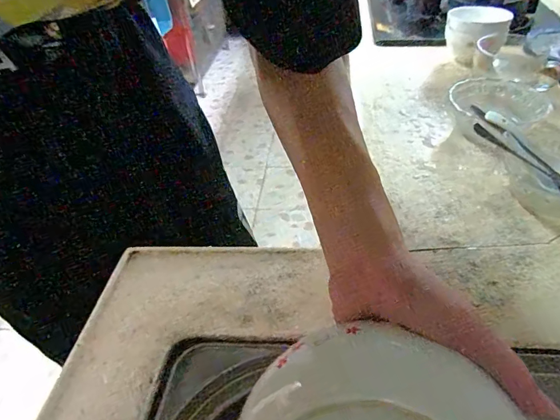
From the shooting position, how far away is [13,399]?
3.814ft

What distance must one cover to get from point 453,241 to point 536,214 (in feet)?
0.353

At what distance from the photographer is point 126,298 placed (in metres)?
0.397

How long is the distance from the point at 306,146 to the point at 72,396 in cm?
27.3

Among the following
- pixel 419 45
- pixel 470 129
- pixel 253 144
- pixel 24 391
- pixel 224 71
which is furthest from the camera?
pixel 224 71

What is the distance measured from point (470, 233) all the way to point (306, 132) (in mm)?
224

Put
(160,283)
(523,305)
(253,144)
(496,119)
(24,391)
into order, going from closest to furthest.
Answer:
(523,305)
(160,283)
(496,119)
(24,391)
(253,144)

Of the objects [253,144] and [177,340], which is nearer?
[177,340]

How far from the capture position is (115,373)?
34.1 centimetres

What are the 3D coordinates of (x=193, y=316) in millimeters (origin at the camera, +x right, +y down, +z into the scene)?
(-79, 99, 374)

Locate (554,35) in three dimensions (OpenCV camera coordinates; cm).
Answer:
(51.9, -33.1, 73.1)

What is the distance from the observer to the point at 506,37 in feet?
2.276

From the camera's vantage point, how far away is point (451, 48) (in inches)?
28.86

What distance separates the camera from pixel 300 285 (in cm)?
39.0

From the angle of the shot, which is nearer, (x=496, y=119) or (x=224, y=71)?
(x=496, y=119)

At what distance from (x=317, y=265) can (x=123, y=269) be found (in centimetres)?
20.1

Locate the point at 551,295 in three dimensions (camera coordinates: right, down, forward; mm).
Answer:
(247, 78, 350)

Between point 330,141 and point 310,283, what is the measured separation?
14.8 cm

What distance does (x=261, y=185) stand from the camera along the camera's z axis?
6.074 ft

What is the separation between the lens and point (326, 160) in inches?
12.17

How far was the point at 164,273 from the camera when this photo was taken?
1.380 feet

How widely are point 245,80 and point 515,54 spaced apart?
5.938 ft

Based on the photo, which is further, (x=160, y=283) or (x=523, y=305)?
(x=160, y=283)
